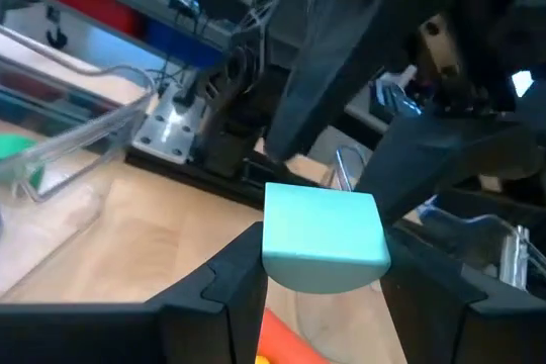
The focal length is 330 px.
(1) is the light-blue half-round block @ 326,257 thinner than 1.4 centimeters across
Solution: no
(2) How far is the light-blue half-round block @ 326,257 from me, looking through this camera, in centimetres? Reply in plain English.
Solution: Depth: 8.7 centimeters.
